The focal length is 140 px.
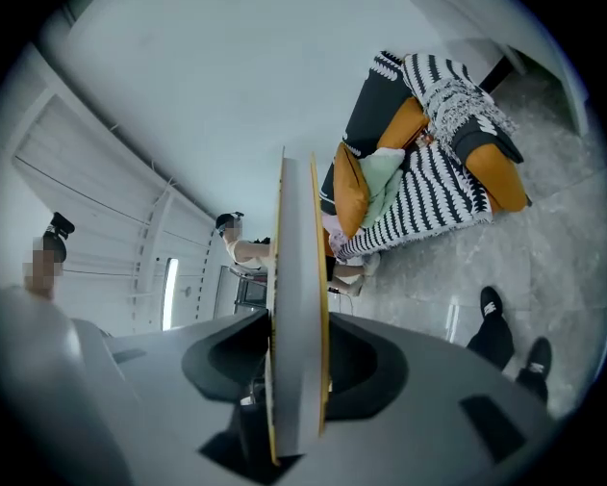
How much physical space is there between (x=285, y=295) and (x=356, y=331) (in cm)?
4.9

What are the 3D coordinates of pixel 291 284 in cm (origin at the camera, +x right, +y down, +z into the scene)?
(-0.8, 2.8, 9.5)

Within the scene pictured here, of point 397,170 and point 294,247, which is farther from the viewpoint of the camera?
point 397,170

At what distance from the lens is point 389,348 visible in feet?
0.154

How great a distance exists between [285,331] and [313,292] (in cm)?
3.1

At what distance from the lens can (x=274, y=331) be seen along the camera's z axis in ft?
0.274

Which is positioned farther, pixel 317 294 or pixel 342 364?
pixel 317 294

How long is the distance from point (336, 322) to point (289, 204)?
90 mm

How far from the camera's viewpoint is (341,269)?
1412 millimetres

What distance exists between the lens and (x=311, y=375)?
7.5 cm

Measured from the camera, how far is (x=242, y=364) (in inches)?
2.45

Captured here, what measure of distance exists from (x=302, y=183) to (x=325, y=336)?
0.117 m

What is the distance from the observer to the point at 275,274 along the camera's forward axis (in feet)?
0.315

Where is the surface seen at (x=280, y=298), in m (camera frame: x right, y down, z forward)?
(-0.015, 0.037, 0.091)

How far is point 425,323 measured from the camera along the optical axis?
0.635 metres

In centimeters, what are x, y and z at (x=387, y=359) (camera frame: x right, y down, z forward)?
(3.3, 4.6, 4.4)

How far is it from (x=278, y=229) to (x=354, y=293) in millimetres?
1672

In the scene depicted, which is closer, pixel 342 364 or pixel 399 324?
pixel 342 364

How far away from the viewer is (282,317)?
8.7 cm

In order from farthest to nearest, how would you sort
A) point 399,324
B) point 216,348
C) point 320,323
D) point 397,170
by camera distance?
point 399,324
point 397,170
point 320,323
point 216,348

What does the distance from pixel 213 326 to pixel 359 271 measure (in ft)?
4.999

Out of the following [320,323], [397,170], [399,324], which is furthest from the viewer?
[399,324]

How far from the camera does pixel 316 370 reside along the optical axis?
0.076 m
